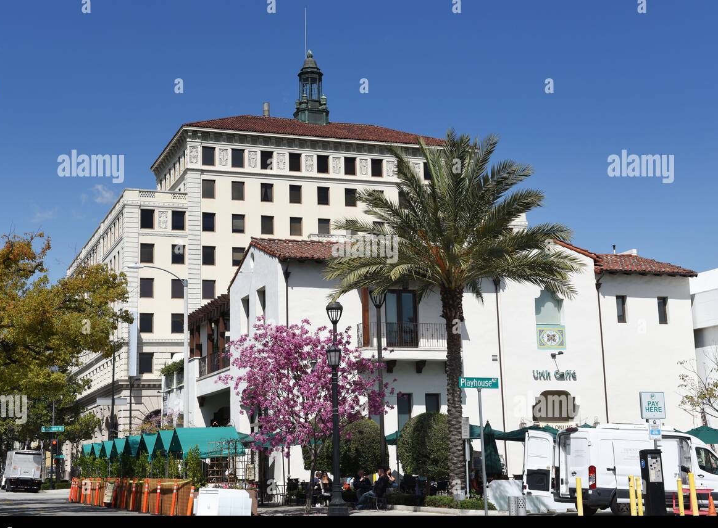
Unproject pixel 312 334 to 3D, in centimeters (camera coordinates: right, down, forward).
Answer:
(-177, 267, 3495)

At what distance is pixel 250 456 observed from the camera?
36999mm

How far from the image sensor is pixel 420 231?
28.3 metres

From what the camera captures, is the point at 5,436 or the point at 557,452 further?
the point at 5,436

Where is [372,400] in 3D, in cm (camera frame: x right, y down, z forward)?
(44, 445, 3012)

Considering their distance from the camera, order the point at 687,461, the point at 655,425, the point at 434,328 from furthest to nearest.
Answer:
the point at 434,328, the point at 687,461, the point at 655,425

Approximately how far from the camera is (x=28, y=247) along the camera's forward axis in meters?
29.2

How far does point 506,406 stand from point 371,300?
7008mm

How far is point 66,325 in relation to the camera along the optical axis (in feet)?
95.6

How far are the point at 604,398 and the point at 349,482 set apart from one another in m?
11.4

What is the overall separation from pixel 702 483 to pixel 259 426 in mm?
16965

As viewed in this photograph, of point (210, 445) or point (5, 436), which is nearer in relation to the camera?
point (210, 445)

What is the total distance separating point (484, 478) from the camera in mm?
19943

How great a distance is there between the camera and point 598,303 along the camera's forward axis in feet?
128

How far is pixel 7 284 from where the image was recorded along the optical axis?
28908 mm

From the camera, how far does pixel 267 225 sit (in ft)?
247

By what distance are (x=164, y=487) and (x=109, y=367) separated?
5157cm

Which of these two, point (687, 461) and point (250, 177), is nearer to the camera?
point (687, 461)

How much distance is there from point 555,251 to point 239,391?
15.2 m

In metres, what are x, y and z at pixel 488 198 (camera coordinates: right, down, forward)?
(3.85, -1.94, 27.67)

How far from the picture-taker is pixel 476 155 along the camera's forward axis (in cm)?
2807

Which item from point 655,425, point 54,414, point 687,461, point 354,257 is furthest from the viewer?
point 54,414

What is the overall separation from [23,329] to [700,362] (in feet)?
91.1
